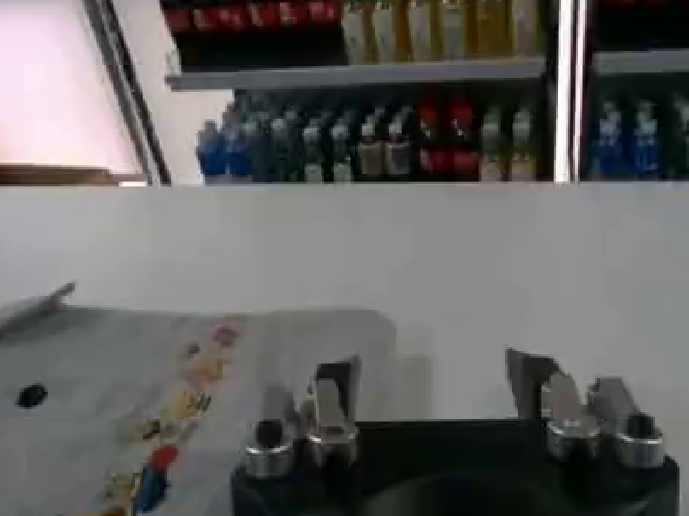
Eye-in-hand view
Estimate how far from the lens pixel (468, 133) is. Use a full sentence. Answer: The camera sees pixel (468, 133) at a depth of 123.1 cm.
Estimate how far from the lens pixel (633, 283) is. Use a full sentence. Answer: The camera sees pixel (633, 283) at a depth of 34.5 cm.
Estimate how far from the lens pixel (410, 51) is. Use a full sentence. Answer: The camera sees pixel (410, 51) at a depth of 120.5 cm.
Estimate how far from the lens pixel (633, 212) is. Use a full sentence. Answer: The camera sees pixel (633, 212) at a depth of 41.9 cm.
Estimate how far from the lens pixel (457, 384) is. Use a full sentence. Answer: The camera sees pixel (457, 384) at a depth of 30.1 cm.
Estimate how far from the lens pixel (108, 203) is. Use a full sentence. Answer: The camera sees pixel (108, 203) at a depth of 59.4 cm.
